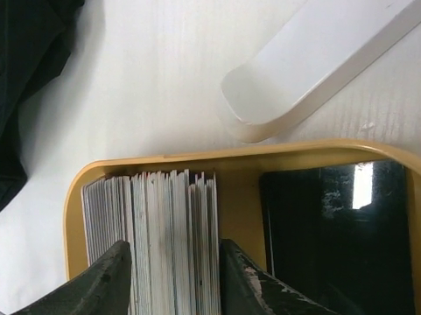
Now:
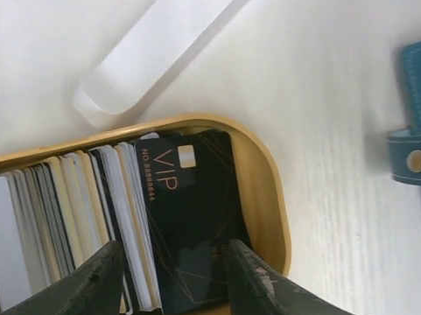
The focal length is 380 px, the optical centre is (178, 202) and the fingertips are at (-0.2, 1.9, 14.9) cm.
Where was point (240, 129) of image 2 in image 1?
[419, 171]
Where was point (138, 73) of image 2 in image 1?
[295, 73]
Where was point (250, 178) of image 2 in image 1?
out of view
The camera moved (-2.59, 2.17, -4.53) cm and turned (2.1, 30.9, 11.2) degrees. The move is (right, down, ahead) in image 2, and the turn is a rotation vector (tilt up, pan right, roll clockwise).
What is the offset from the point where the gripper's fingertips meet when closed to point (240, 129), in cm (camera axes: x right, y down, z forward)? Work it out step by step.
Same point in image 1: (419, 171)
Lens distortion: small
With the camera's turn undone = (419, 171) rotated by (-2.1, -30.9, -11.2) degrees = (181, 168)
Shift in x = 181 - 240 = -59 px
Pixels from centre = 181 - 178 = 3 px
Depth = (focal length × move right - pixels from centre × move ahead) / shift = (380 × (-2.59) - 3 × (-4.53)) / (-59) = (-984.2 - (-13.59)) / (-59) = -970.61 / (-59) = 16.5 cm
Right of the camera = (x - centre x) × depth / focal length = (240 - 178) × 16.5 / 380 = 2.7 cm
Down from the camera = (y - centre y) × depth / focal length = (129 - 202) × 16.5 / 380 = -3.2 cm
From the fingertips = (right, down, depth) - fingertips = (2.7, -3.2, 16.5) - (-0.2, 1.9, 14.9) = (2.9, -5.1, 1.6) cm
Would the fingertips close on that exact spot? no
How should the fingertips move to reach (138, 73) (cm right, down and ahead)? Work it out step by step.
Same point in image 1: (295, 73)
Lens distortion: small
With the camera's turn undone = (295, 73) rotated by (-2.1, -30.9, -11.2) degrees = (60, 89)
Shift in x = 60 - 138 = -78 px
Pixels from centre = 60 - 178 = -118 px
Depth = (focal length × move right - pixels from centre × move ahead) / shift = (380 × (-2.59) - (-118) × (-4.53)) / (-78) = (-984.2 - 534.54) / (-78) = -1518.74 / (-78) = 19.5 cm
Right of the camera = (x - centre x) × depth / focal length = (138 - 178) × 19.5 / 380 = -2.1 cm
Down from the camera = (y - centre y) × depth / focal length = (73 - 202) × 19.5 / 380 = -6.6 cm
From the fingertips = (right, down, depth) - fingertips = (-2.1, -6.6, 19.5) - (-0.2, 1.9, 14.9) = (-1.9, -8.5, 4.6) cm
Would the fingertips close on that exact spot? no
